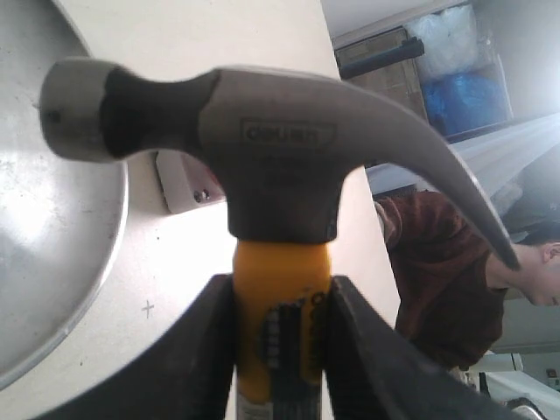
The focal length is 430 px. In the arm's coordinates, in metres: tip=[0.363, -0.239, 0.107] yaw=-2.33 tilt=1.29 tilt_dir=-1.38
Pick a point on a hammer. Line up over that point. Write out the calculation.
Hammer: at (272, 149)
Spot straight below the gripper: (8, 344)
Error right in the image ≈ -0.046 m (measured in the arm's xy plane; from this camera angle, the point appears right of the landing spot)
Error up in the image ≈ 0.017 m
Image right, in the arm's axes = (cos(yaw), sin(yaw)) = (cos(-2.33), sin(-2.33)) = (-0.688, -0.725)
Image up, in the arm's axes = (-sin(yaw), cos(yaw)) = (0.725, -0.688)
Move = error right × image right + error up × image up = -0.046 × (-0.688, -0.725) + 0.017 × (0.725, -0.688) = (0.044, 0.022) m
New position = tip + move = (0.363, -0.239) + (0.044, 0.022) = (0.407, -0.217) m
Length of the move = √(0.044² + 0.022²) = 0.049 m
Lined up already (within 0.02 m)? 0.049 ≥ 0.02, so no
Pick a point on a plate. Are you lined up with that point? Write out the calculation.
Plate: at (52, 263)
Spot straight below the gripper: (8, 344)
Error right in the image ≈ 0.012 m
Error up in the image ≈ 0.036 m
Image right, in the arm's axes = (cos(yaw), sin(yaw)) = (cos(-2.33), sin(-2.33)) = (-0.688, -0.725)
Image up, in the arm's axes = (-sin(yaw), cos(yaw)) = (0.725, -0.688)
Move = error right × image right + error up × image up = 0.012 × (-0.688, -0.725) + 0.036 × (0.725, -0.688) = (0.018, -0.033) m
New position = tip + move = (0.363, -0.239) + (0.018, -0.033) = (0.381, -0.272) m
Length of the move = √(0.018² + (-0.033)²) = 0.038 m
Lined up (within 0.02 m)? 0.038 ≥ 0.02, so no
